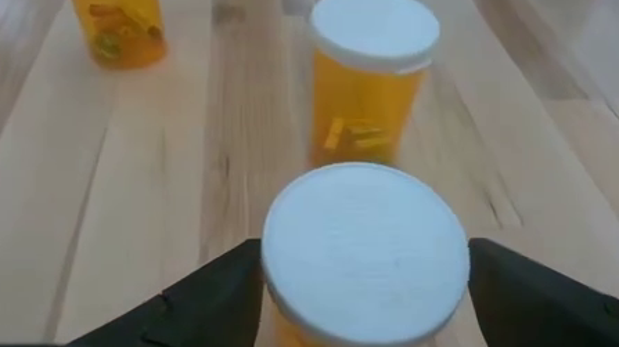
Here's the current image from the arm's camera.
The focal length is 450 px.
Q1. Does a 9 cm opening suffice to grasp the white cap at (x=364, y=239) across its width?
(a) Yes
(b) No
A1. a

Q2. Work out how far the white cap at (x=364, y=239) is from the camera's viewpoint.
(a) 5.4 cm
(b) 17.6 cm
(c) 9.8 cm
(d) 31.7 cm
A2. c

